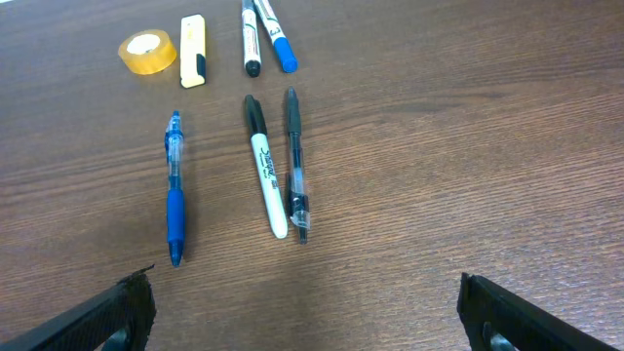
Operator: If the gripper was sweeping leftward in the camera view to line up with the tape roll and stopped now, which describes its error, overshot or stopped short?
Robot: Stopped short
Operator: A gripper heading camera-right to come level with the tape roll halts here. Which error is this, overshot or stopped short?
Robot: Overshot
